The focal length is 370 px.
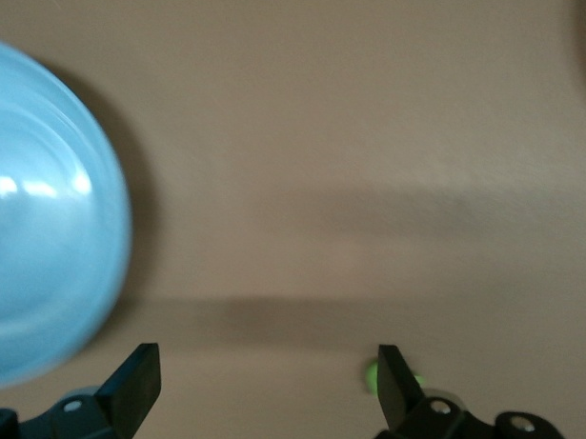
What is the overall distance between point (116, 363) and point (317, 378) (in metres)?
0.13

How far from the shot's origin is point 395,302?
0.24 meters

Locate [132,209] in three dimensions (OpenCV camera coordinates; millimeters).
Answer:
(-100, -6, 230)

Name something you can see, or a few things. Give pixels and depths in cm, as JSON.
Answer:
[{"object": "blue plate", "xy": [41, 231], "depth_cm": 22.5}]

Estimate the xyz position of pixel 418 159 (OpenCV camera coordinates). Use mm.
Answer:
(80, -38, 237)

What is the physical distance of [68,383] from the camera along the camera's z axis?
0.24 m

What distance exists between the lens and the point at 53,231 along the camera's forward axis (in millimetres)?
225

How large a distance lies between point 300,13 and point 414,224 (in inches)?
5.88

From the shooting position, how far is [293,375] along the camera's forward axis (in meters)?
0.24

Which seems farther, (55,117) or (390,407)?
(55,117)

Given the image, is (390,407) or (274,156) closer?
(390,407)

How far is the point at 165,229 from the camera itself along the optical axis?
0.23 meters

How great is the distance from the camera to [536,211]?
0.796 feet

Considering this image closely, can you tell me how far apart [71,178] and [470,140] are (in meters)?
0.25

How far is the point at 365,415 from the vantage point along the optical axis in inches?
9.73

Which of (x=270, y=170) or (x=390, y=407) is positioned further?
(x=270, y=170)

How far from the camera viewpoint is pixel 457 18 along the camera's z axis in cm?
23.1

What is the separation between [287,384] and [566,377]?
193 millimetres
